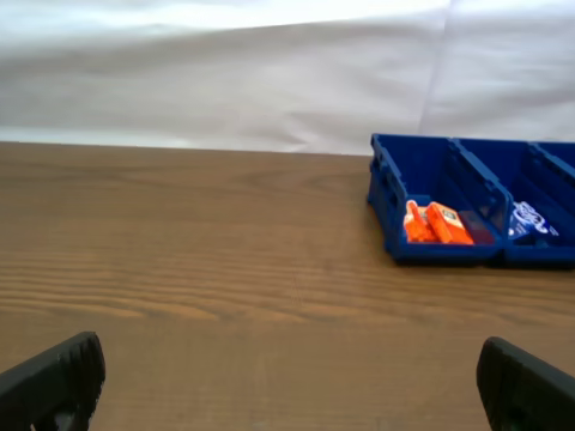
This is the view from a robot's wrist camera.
- estimated depth of the point at column 462, row 188 (centimetres): 42.0
- farther from lens, the point at column 123, row 151 or the point at column 264, row 362: point at column 123, row 151
- the point at column 350, row 53 vs the point at column 94, row 323 closest: point at column 94, row 323
- the point at column 462, row 188 → the point at column 377, row 293 length (centimetres): 16.0
- foreground pick, the point at column 377, row 293 vs the point at column 240, row 182: point at column 377, row 293
